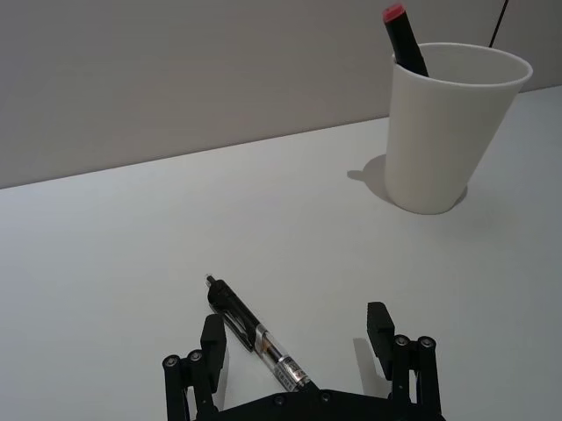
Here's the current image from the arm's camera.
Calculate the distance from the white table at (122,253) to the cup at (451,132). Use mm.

249 millimetres.

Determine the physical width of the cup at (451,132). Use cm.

7.6 centimetres.

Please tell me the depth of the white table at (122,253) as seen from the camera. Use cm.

25.9 centimetres.

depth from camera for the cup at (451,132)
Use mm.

228 millimetres.

